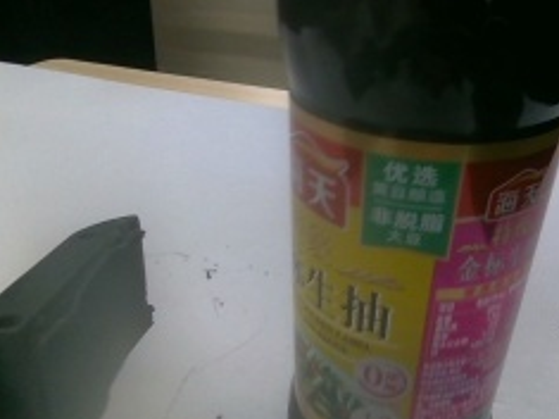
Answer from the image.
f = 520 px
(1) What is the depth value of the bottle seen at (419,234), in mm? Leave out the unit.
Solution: 102
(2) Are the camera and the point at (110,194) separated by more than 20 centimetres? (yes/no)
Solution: Yes.
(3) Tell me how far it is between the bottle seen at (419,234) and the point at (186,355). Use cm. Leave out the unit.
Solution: 15.5
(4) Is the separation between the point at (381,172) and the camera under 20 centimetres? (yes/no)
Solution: Yes.
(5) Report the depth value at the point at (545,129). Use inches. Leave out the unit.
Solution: 3.7
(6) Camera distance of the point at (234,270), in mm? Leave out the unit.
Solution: 278
